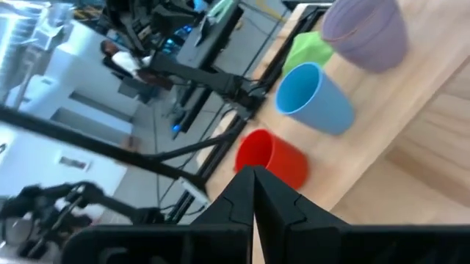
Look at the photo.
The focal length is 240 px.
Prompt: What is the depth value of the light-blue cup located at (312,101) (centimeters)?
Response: 28.9 centimetres

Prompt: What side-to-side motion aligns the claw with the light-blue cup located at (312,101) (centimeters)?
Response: Right: 8.5 centimetres

